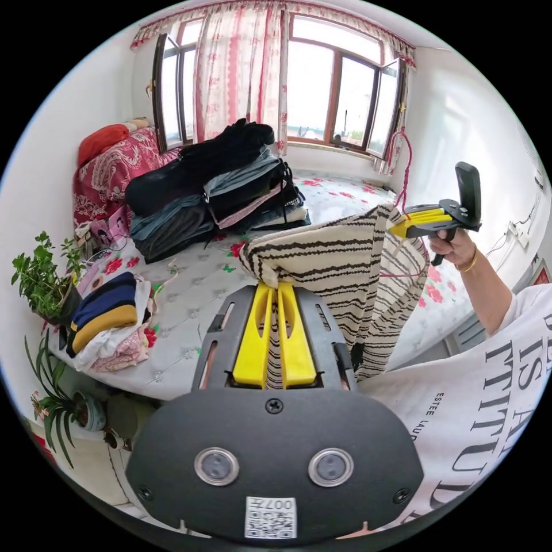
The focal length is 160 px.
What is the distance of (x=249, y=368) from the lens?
2.49 inches

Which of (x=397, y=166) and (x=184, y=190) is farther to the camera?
(x=397, y=166)

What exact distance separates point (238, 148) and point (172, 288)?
61.2 centimetres

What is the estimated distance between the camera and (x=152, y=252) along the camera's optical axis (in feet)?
2.100

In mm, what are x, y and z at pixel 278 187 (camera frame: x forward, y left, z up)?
(658, -7, 417)

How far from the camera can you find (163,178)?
0.470m

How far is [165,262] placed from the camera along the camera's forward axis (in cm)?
69.0

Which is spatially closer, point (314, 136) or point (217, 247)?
point (217, 247)

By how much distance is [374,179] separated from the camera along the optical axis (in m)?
1.774

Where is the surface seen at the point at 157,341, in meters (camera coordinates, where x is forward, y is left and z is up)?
(0.448, 0.417, -0.214)

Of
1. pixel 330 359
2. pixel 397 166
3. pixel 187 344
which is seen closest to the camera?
pixel 330 359

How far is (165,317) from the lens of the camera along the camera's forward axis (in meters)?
0.512

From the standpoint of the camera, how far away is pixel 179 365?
40.7 cm

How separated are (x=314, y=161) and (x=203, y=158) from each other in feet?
5.564

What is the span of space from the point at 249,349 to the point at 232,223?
747 mm

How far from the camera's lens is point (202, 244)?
0.786m

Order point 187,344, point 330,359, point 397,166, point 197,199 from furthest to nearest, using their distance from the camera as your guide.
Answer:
point 397,166, point 197,199, point 187,344, point 330,359

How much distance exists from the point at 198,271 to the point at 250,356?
68.8 centimetres

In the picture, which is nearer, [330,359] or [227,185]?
[330,359]

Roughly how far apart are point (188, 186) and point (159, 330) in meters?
0.574

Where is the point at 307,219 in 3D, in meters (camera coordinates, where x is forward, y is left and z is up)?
(0.916, -0.180, 0.359)

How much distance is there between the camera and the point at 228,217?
2.287ft

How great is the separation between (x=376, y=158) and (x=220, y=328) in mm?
2494
